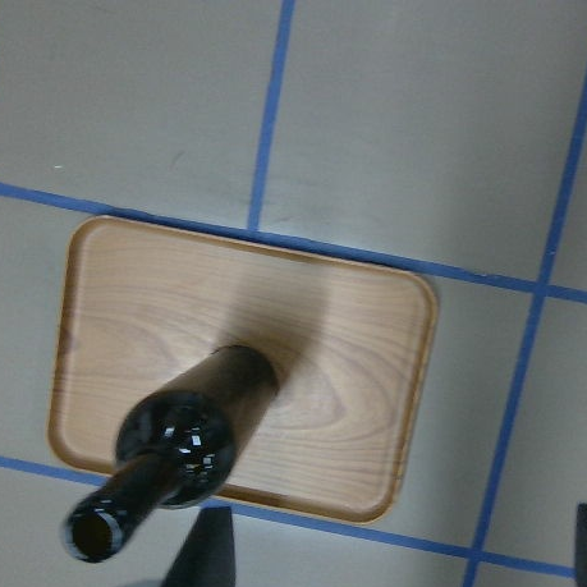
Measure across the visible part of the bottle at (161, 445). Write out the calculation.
Actual size ≈ 6.7 cm
Endpoints: (135, 407), (199, 501)
Apparent size = √((199 - 135)² + (501 - 407)²) = 114 px
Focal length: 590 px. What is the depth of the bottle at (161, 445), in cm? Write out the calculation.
Distance = focal length × actual size / apparent size = 590 × 6.7 / 114 = 34.7 cm
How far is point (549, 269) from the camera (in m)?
0.484
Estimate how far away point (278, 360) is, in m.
0.504
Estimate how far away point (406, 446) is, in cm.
51.0
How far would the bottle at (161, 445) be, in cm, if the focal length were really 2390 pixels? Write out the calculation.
Distance = focal length × actual size / apparent size = 2390 × 6.7 / 114 = 140.5 cm
